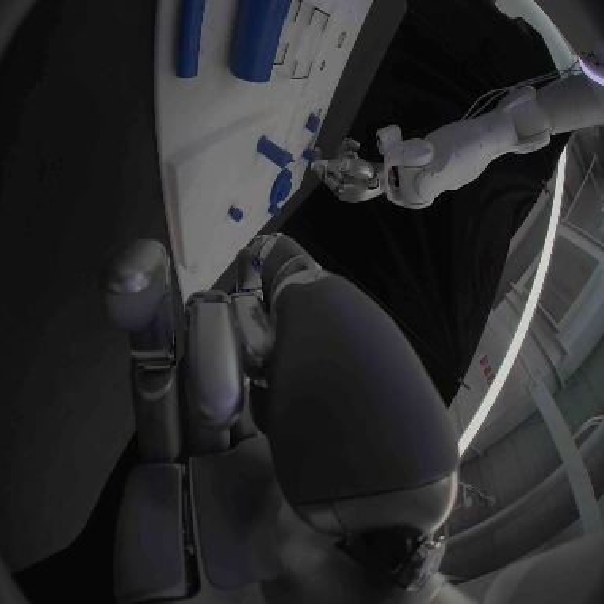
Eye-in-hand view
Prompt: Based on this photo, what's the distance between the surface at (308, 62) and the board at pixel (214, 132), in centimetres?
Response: Approximately 12.7 cm

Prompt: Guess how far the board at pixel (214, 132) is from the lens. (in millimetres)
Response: Approximately 155 mm

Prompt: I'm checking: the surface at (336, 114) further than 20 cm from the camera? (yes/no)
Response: Yes

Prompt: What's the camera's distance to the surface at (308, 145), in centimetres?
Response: Approximately 40.3 cm

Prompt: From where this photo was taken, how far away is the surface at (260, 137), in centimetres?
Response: Approximately 20.6 cm

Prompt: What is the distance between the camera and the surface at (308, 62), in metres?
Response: Approximately 0.180 m

